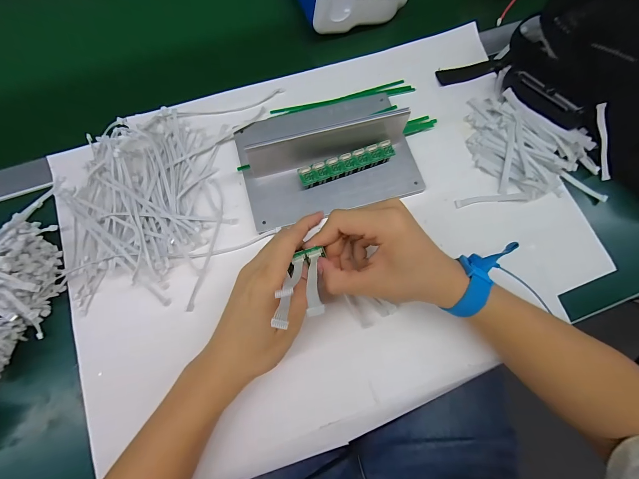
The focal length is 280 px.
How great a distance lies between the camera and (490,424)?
1.381 feet

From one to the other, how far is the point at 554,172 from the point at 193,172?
0.434m

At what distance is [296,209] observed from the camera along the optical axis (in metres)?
0.320

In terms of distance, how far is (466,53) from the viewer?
1.278ft

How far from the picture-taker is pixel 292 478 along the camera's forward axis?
0.406 meters

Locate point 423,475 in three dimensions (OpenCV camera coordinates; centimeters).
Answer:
(14.5, 33.0, 39.8)

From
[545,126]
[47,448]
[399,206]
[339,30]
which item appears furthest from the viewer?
[339,30]

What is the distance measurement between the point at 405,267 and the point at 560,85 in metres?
0.370

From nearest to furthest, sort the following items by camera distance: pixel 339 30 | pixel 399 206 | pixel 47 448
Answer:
pixel 399 206
pixel 47 448
pixel 339 30

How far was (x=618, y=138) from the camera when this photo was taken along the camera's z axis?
0.335 m

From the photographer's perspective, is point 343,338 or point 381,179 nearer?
point 343,338

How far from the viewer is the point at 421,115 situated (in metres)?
0.358

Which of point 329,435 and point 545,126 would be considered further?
point 545,126

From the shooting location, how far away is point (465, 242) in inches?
12.80

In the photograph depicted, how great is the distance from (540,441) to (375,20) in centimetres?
93.0

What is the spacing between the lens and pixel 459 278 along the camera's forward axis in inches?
9.49

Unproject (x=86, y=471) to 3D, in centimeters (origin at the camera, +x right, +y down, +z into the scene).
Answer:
(-21.5, 21.4, 26.2)

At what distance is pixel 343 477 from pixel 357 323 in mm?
270

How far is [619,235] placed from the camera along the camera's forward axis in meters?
0.354

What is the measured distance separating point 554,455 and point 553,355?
641mm

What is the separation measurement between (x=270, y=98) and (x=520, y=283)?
35.8 centimetres

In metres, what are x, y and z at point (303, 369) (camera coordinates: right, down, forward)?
(-0.017, 0.135, 0.296)

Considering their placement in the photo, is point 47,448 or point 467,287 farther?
point 47,448
